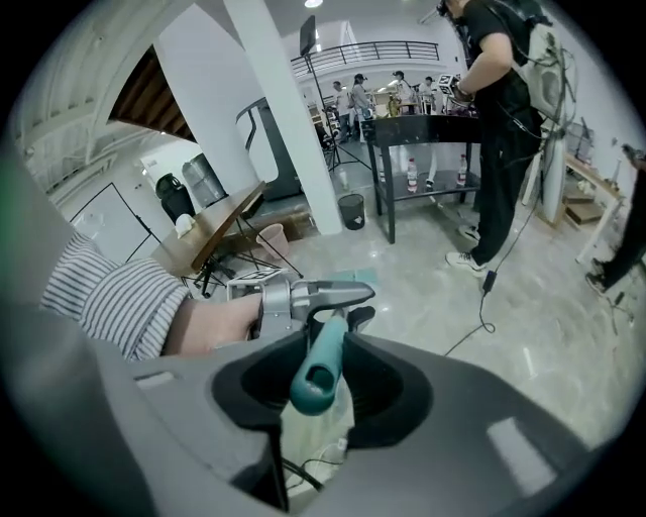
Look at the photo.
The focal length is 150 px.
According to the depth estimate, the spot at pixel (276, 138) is 4.0 feet from the camera.
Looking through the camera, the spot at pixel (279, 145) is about 4.2 feet away.
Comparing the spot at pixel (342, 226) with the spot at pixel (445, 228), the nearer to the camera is the spot at pixel (445, 228).
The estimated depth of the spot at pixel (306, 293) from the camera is 0.6 feet.
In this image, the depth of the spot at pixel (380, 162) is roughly 3.6 feet.
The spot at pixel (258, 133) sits 4.0 feet from the camera.
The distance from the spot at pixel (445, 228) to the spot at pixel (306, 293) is 4.7 feet.
